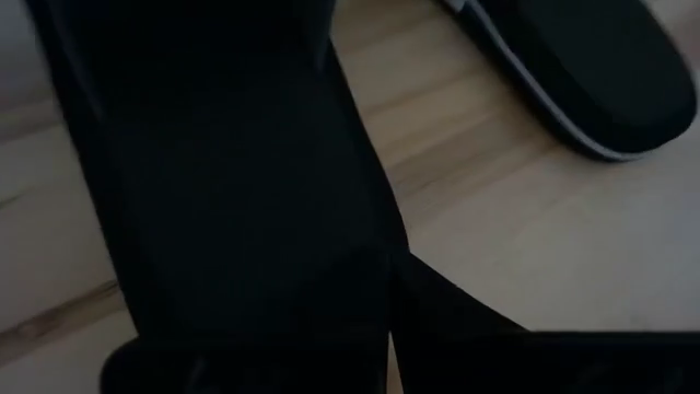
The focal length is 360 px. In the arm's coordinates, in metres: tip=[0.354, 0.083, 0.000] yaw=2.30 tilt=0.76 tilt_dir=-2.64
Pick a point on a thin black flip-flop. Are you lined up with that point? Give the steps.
Thin black flip-flop: at (584, 53)
Going straight down, the gripper lands at: (379, 266)
Error right in the picture ≈ 0.089 m
Error up in the picture ≈ 0.092 m
Picture right, in the arm's axes = (cos(yaw), sin(yaw)) = (cos(2.30), sin(2.30)) = (-0.666, 0.746)
Picture up, in the arm's axes = (-sin(yaw), cos(yaw)) = (-0.746, -0.666)
Move = error right × picture right + error up × picture up = 0.089 × (-0.666, 0.746) + 0.092 × (-0.746, -0.666) = (-0.128, 0.005) m
Target = tip + move = (0.354, 0.083) + (-0.128, 0.005) = (0.226, 0.088) m
Distance to move = √((-0.128)² + 0.005²) = 0.128 m
Lined up (within 0.02 m)? 0.128 ≥ 0.02, so no
